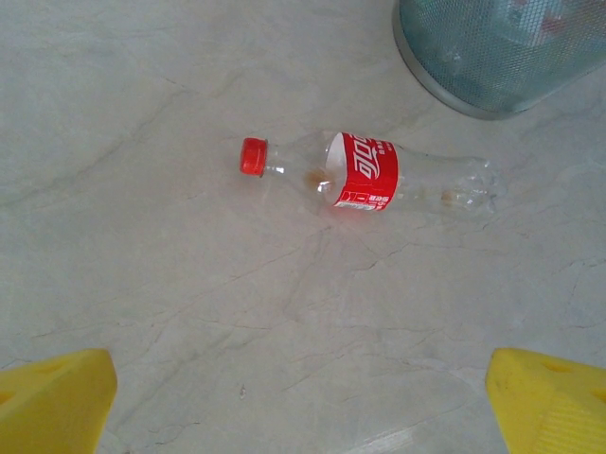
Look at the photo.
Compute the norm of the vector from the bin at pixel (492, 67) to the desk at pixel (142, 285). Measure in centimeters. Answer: 37.2cm
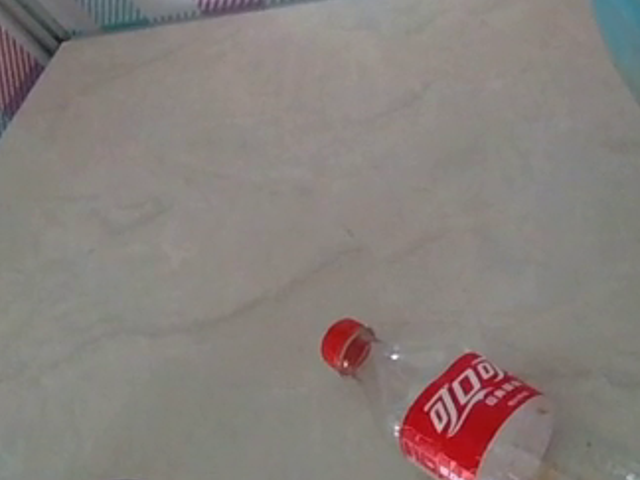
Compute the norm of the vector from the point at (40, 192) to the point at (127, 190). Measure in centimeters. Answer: 12.5cm
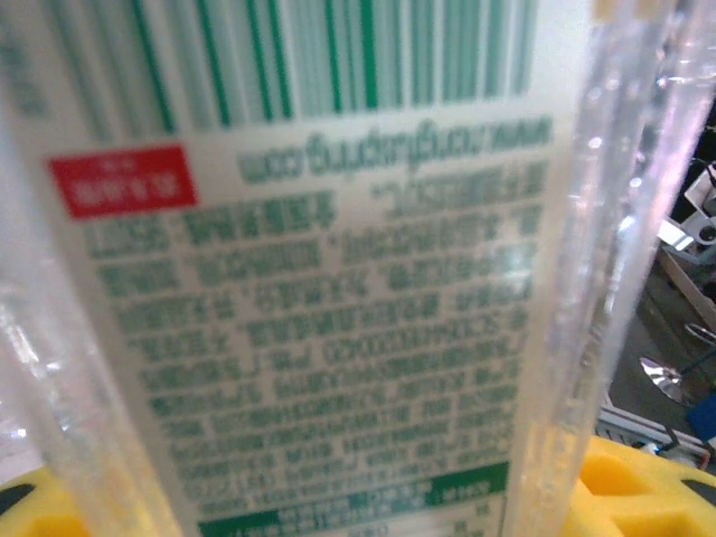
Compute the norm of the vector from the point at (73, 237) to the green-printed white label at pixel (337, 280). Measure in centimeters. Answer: 2.8cm
